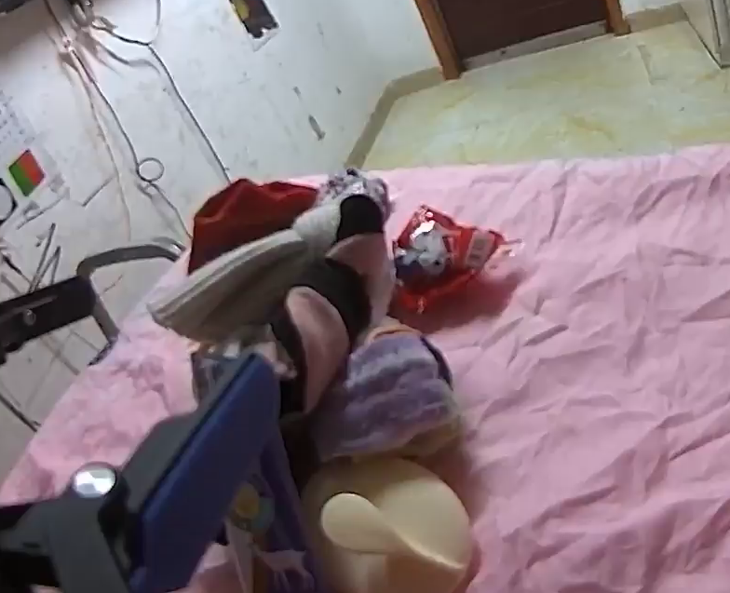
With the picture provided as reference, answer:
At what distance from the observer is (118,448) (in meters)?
0.356

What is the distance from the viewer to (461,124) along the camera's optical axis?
222.9cm

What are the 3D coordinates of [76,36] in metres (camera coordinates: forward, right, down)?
(1.152, -0.730, -0.563)

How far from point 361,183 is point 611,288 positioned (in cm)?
20.9

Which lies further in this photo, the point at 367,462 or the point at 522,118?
the point at 522,118

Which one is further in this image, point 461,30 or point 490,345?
point 461,30

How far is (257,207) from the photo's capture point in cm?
30.6

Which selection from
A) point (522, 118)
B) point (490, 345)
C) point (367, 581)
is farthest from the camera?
point (522, 118)

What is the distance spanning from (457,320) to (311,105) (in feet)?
6.421

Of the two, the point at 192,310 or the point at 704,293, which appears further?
the point at 192,310

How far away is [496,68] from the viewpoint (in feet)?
8.219

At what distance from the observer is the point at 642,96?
1776 mm

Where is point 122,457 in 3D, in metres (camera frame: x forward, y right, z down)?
(0.348, -0.165, 0.109)

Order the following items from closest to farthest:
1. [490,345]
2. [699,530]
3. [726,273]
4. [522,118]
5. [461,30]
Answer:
[699,530]
[726,273]
[490,345]
[522,118]
[461,30]

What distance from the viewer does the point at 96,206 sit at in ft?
3.951

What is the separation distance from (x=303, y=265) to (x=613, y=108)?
6.143ft

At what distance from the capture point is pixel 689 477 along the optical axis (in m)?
0.176

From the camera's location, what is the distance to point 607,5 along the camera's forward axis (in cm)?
216.4

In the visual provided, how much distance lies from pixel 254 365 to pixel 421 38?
2.764 metres

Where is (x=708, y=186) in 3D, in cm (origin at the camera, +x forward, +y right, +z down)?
(26.8, 18.5, -5.7)

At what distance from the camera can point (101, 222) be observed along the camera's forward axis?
1215 mm

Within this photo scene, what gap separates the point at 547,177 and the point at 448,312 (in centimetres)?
11.8

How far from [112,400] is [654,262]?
14.85 inches
